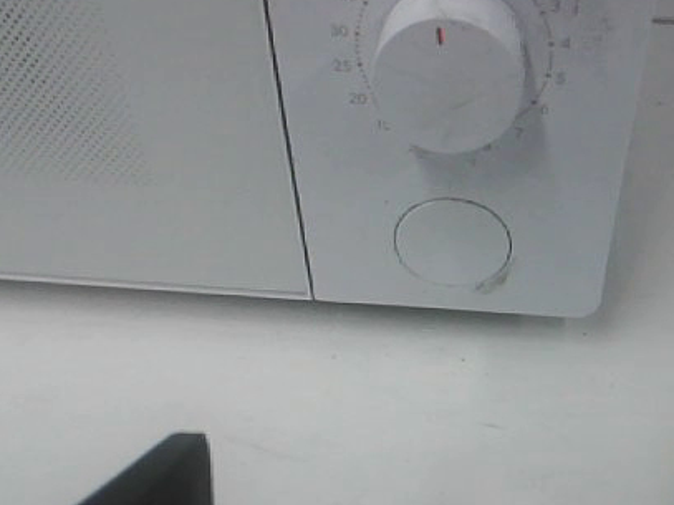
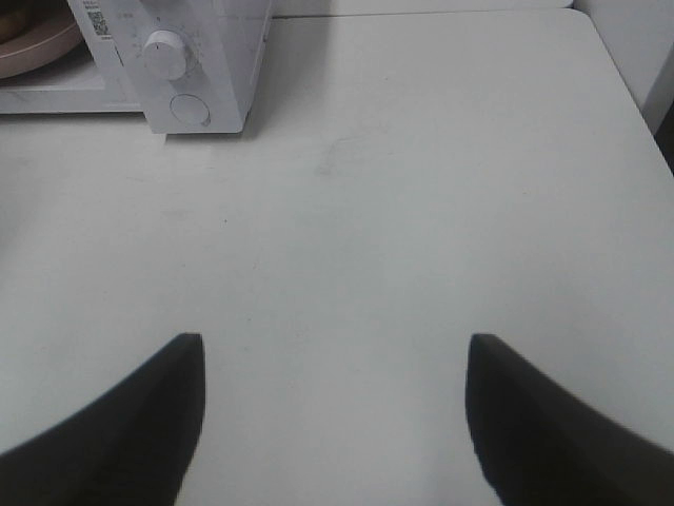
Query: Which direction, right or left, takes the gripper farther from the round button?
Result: right
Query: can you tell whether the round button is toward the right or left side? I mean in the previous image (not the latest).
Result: right
